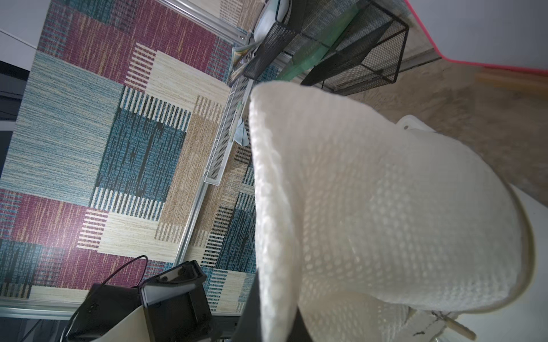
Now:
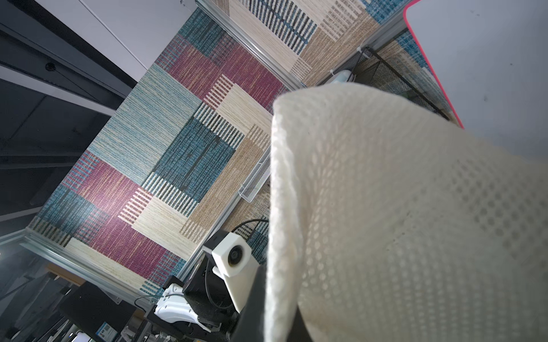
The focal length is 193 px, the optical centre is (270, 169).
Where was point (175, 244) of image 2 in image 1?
[155, 251]
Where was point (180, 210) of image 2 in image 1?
[146, 217]
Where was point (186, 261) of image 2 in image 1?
[172, 263]
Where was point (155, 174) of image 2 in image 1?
[101, 189]
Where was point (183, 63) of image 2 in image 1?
[78, 41]
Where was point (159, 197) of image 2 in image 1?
[117, 211]
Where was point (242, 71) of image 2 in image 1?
[161, 31]
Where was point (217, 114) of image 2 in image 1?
[149, 96]
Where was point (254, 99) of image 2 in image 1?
[188, 65]
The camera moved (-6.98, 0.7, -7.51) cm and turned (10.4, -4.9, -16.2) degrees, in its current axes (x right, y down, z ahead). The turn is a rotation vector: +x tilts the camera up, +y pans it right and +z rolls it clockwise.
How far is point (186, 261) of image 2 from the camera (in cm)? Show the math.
Match in image 1: (172, 263)
Lens distortion: small, but non-square pixels can throw off triangulation
Depth by eye ≈ 80.0 cm
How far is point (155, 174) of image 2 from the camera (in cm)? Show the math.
Match in image 1: (101, 189)
Lens distortion: small
With the camera's turn undone = (101, 189) rotated by (-10.4, 4.9, 16.2) degrees = (123, 178)
Shift in x = 123 - 155 = -32 px
Pixels from centre = 123 - 270 = -147 px
Depth = (focal length × move right - pixels from centre × move ahead) / shift = (193 × (-6.98) - (-147) × (-7.51)) / (-32) = (-1347.14 - 1103.97) / (-32) = -2451.11 / (-32) = 76.6 cm
